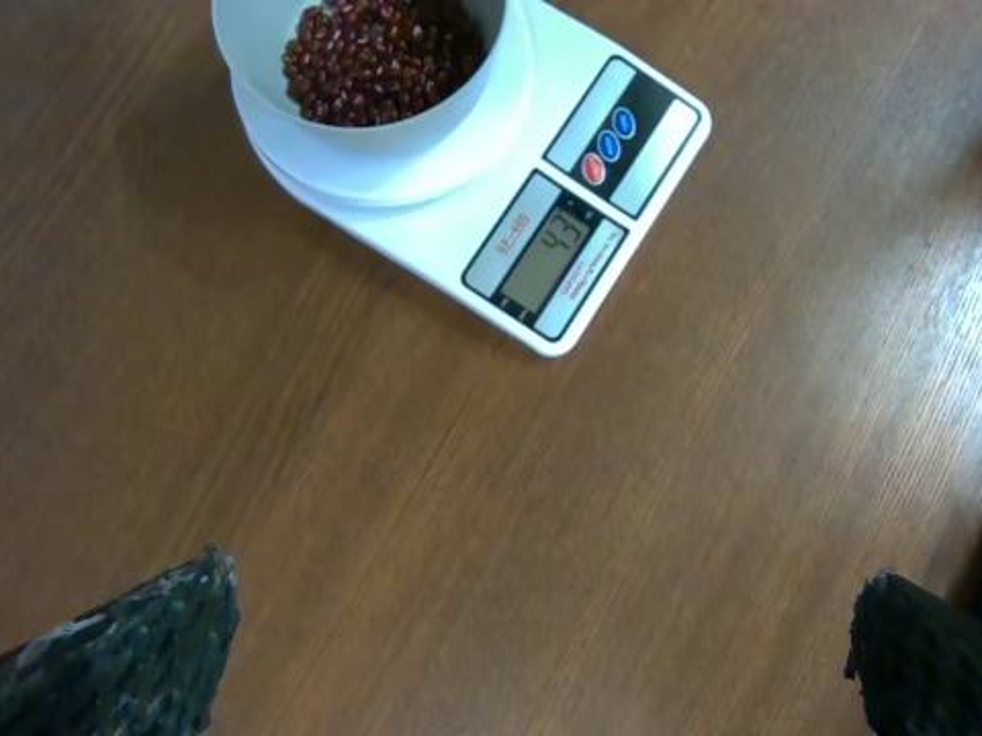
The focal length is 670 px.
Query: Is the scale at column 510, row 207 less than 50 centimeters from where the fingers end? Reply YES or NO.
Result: YES
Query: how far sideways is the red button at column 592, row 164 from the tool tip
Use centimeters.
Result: 1.8 centimeters to the right
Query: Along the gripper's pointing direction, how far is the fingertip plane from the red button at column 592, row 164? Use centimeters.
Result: 26.9 centimeters
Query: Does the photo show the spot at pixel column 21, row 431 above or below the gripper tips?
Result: above
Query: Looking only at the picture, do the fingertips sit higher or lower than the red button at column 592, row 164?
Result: lower
